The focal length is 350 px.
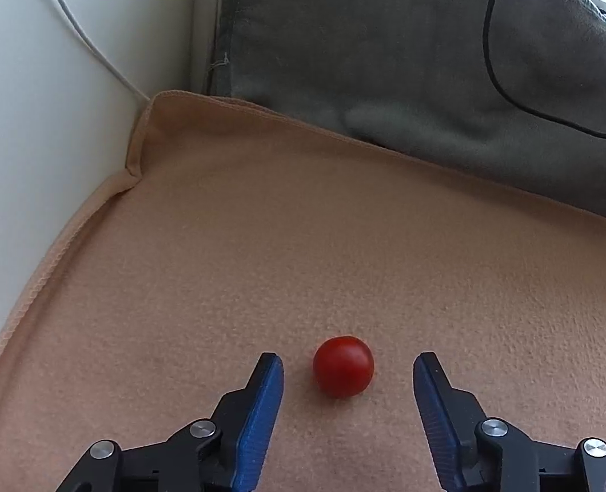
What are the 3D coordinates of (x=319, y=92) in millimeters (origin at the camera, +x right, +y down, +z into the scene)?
(10, -120, 257)

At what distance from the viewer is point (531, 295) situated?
0.188m

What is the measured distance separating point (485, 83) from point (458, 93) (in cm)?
2.2

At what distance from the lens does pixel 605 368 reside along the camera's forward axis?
0.150 meters

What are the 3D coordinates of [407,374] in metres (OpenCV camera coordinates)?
(0.046, 0.058, 0.145)

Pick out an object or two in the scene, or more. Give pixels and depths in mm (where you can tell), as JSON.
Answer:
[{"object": "grey-green cushion", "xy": [412, 51], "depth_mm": 217}, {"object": "black cable", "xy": [486, 33]}, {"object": "beige blanket", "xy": [298, 246], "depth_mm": 193}, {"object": "small red round fruit", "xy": [343, 367], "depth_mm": 128}]

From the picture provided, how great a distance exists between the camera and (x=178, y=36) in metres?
0.224

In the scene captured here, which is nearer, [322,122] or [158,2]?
[158,2]

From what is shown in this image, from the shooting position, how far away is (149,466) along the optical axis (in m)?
0.066

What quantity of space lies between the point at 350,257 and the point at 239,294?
65mm

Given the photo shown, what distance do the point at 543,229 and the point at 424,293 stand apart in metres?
0.149

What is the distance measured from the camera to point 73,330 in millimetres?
138

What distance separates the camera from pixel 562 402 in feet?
0.442

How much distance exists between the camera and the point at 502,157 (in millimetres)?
237

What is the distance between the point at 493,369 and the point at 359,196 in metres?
0.138

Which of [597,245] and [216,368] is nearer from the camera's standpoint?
[216,368]

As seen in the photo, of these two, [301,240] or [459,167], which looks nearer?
[301,240]

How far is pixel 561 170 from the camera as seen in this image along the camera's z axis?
225 millimetres
